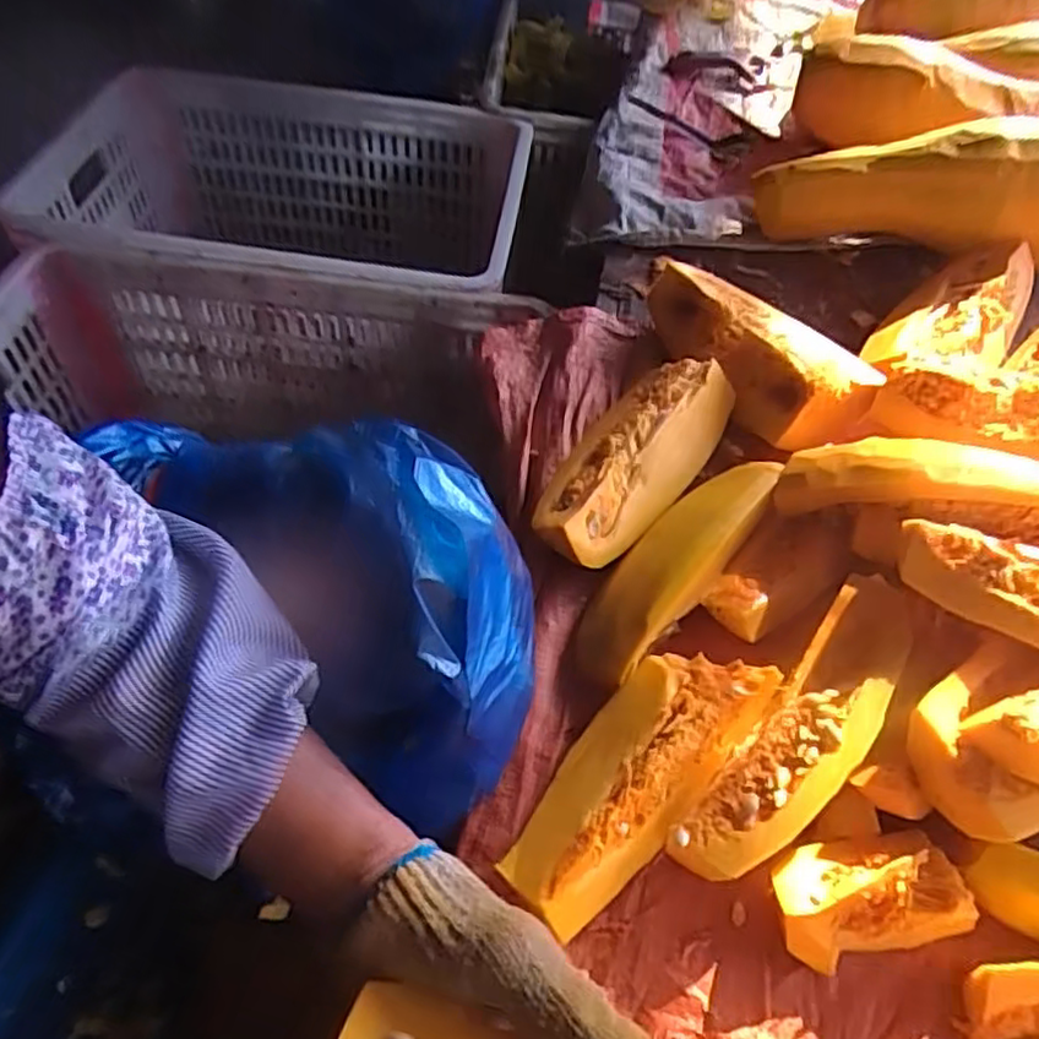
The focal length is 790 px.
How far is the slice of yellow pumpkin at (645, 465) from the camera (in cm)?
55.6
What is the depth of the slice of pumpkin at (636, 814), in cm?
42.8
